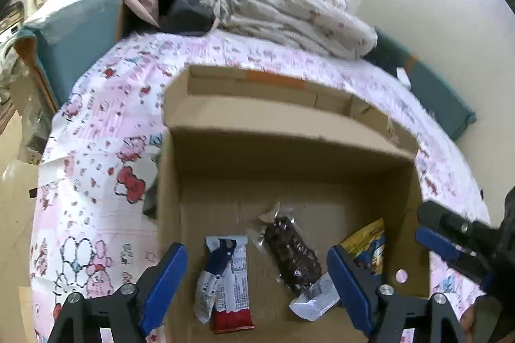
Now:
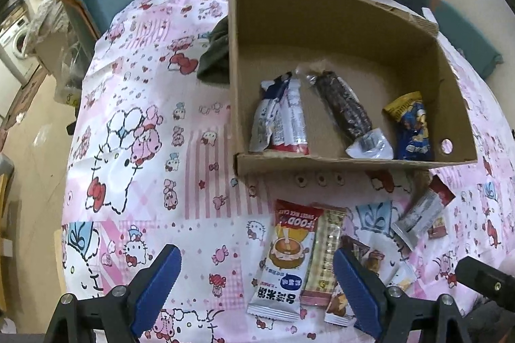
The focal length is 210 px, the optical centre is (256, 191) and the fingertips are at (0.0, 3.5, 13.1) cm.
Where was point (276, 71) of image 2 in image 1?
[223, 219]
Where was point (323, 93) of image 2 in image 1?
[271, 247]
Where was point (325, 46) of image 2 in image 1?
[282, 176]
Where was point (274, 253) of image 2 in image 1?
out of view
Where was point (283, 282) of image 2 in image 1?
out of view
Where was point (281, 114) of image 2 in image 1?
[223, 283]
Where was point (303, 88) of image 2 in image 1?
[251, 243]
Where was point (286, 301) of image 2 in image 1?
out of view
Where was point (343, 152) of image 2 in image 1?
[287, 307]
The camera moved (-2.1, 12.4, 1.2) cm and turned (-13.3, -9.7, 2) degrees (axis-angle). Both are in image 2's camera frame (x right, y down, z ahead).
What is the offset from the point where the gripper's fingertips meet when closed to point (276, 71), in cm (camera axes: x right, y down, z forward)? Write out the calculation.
Same point in image 1: (223, 219)
Lens distortion: too large to triangulate
Estimated depth: about 22.2 cm
Right of the camera: about 2.4 cm
Down from the camera: about -14.4 cm
Offset = (right, down, depth) - fingertips = (2.4, -14.4, 22.2) - (0.0, 3.5, 13.1) = (2.4, -17.9, 9.1) cm
Would the fingertips close on that exact spot? no
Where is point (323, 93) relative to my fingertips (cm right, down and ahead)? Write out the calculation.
Same point in image 1: (271, 247)
Lens distortion: too large to triangulate
Estimated depth: about 22.1 cm
Right of the camera: about 7.9 cm
Down from the camera: about -11.7 cm
Offset = (right, down, depth) - fingertips = (7.9, -11.7, 22.1) - (0.0, 3.5, 13.1) = (7.9, -15.2, 9.0) cm
Would the fingertips close on that exact spot? no
